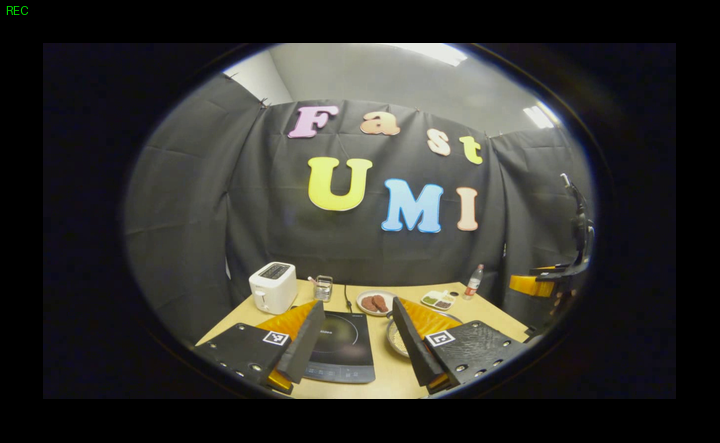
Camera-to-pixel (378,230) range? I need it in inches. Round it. 35 inches
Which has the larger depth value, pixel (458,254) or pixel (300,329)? pixel (458,254)
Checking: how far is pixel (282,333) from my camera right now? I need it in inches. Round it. 3 inches
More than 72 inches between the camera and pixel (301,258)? no
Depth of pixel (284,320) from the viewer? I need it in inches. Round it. 4 inches
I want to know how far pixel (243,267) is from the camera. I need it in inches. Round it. 33 inches
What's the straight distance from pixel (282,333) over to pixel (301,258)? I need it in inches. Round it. 34 inches
